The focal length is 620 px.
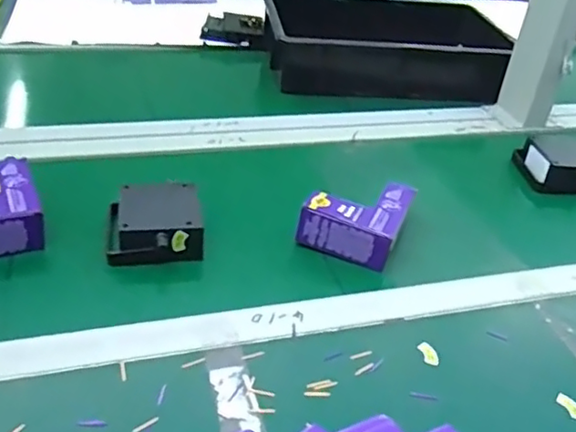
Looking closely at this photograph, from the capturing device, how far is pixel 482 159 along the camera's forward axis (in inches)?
32.76

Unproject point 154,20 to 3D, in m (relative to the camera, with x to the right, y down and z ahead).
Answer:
(-0.277, -0.406, 1.284)

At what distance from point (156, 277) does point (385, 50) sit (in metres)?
0.552

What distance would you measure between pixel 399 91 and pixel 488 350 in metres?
0.558

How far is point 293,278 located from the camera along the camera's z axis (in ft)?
2.128

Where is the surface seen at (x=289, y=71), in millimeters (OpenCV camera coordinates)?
(2, -220, 945)

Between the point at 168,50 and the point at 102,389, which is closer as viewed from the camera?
the point at 102,389

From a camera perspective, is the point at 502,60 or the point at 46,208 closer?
the point at 46,208

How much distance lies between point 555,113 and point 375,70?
0.951 feet

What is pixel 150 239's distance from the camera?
592 mm

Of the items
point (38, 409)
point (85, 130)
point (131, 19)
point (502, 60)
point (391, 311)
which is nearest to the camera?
point (38, 409)

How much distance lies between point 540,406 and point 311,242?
0.839ft

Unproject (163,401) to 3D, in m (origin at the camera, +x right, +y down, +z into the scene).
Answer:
(-0.092, 0.137, 0.463)

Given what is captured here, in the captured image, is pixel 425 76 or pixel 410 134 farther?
pixel 425 76

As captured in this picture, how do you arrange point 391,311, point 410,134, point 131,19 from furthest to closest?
point 131,19, point 410,134, point 391,311

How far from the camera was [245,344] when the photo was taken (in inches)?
20.17

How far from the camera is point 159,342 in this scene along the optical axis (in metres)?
0.511

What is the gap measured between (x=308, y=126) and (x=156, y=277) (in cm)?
37.8

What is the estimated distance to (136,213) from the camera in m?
0.606

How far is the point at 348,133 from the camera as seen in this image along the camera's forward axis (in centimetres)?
84.9

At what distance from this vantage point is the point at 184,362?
49.3 cm

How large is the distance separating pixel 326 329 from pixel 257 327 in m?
0.061

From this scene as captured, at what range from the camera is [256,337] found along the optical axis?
0.525 m
